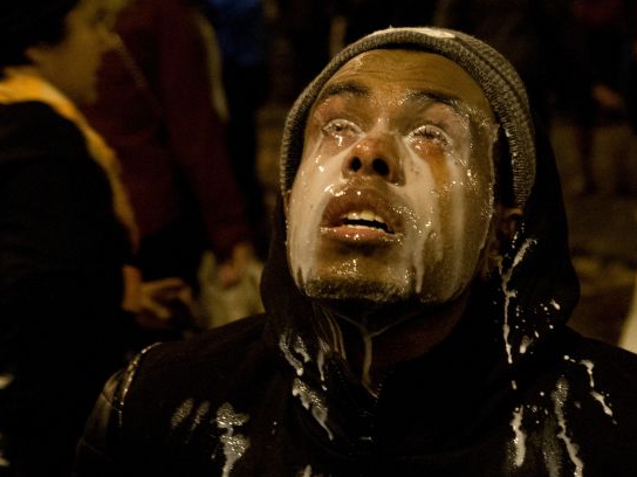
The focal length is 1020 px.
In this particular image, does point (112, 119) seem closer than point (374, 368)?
No

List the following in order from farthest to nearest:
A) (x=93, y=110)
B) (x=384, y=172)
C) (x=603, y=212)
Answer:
(x=603, y=212)
(x=93, y=110)
(x=384, y=172)

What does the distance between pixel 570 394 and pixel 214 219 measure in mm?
2271

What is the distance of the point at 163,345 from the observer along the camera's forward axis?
206 centimetres

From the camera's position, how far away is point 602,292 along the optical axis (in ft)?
20.5

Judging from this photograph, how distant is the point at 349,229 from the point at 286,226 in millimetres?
292

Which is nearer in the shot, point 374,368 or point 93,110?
point 374,368

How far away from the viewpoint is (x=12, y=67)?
8.66 ft

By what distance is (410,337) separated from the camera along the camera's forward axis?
1.77 metres

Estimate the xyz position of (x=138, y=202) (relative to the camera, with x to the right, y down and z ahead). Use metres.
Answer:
(-0.65, -0.13, 3.64)

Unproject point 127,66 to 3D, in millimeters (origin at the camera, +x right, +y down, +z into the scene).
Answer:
(-668, -602, 3538)

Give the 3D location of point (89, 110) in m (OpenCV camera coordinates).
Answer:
(-0.80, -0.45, 3.54)

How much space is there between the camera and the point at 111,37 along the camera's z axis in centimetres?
350

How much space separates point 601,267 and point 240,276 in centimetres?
356

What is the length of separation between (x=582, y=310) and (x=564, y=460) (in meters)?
4.40

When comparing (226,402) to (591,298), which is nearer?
(226,402)

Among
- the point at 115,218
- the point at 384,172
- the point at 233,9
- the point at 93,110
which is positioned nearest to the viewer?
the point at 384,172

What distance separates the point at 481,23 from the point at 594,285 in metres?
1.89

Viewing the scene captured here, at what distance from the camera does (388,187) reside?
5.68ft

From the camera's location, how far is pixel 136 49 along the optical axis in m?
3.58

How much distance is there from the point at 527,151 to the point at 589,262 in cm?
519

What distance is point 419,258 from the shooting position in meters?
1.69

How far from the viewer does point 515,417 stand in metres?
1.73
